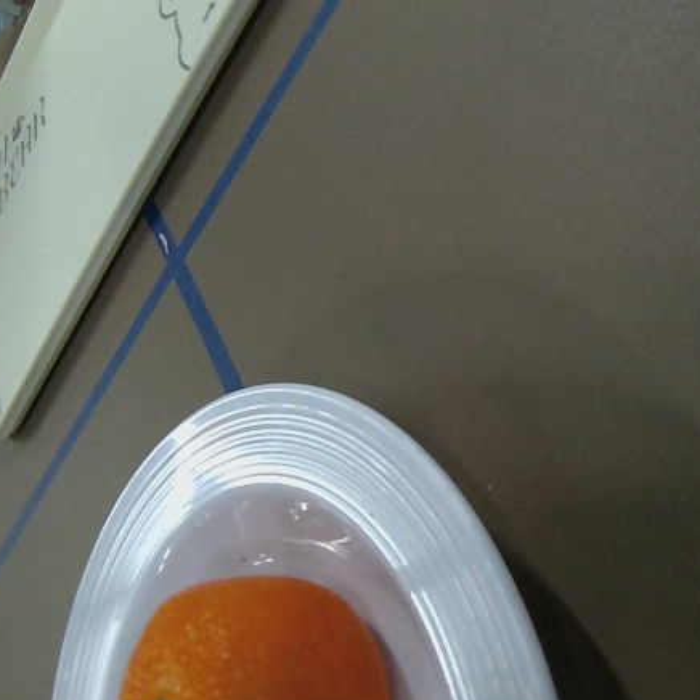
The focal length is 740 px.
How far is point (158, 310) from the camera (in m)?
0.346
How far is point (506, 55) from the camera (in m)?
0.229
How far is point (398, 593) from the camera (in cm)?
19.3
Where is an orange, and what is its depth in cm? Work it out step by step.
Position in the image: (256, 673)
Edge pixels: (126, 673), (386, 673)
Size in the image = 386 - 126 = 260 px
Real size ≈ 6.6 cm
Distance = focal length * real size / size in the image = 740 * 6.6 / 260 = 18.8 cm
